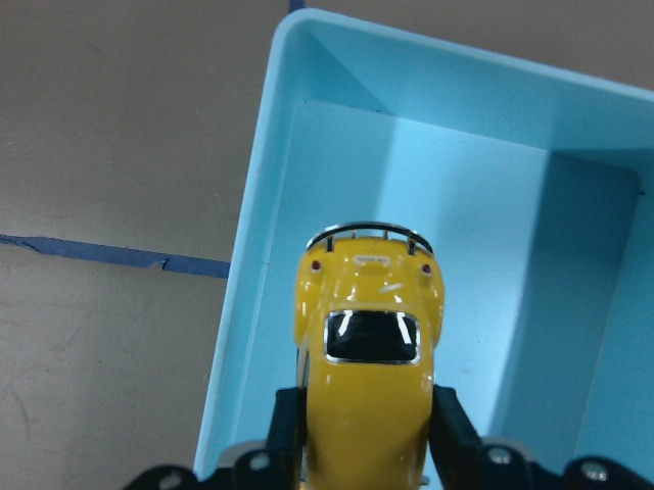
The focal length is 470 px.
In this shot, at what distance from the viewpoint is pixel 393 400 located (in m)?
0.137

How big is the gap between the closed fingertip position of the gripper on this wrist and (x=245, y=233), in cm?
8.7

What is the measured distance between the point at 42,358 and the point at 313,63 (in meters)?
0.231

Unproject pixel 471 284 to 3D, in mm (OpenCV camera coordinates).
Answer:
(85, 26, 290)

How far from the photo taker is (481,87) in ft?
0.694

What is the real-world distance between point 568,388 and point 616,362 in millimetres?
33

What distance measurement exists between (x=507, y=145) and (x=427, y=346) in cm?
18.3

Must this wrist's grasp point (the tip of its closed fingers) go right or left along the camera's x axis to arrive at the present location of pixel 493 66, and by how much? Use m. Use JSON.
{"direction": "right", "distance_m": 0.053}

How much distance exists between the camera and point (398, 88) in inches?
9.11

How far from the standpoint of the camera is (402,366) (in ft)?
0.455

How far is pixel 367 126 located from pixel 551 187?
4.70 inches

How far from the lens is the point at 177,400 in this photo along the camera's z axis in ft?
0.938

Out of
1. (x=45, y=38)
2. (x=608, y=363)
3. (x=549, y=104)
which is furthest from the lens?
(x=608, y=363)

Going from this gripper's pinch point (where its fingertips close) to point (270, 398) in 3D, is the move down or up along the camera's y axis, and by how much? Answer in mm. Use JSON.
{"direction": "down", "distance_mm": 35}

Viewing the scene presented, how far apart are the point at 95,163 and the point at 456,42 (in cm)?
22.1

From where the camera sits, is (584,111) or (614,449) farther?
(614,449)

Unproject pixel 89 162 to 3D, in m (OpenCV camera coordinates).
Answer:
(-0.140, -0.045, 0.270)

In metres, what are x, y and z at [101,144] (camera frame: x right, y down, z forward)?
(-0.132, -0.056, 0.270)

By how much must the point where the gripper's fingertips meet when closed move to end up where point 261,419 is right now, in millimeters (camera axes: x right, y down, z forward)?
(-54, 48, 126)

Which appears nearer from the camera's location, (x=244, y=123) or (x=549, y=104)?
(x=549, y=104)

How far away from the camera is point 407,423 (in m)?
0.138

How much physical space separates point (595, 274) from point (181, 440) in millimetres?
277

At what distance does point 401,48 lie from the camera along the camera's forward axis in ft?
0.615

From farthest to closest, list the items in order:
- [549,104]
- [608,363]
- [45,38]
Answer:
[608,363]
[45,38]
[549,104]

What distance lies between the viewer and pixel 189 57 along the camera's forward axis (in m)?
0.268

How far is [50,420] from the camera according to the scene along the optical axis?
0.283 metres

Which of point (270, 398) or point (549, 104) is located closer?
point (549, 104)
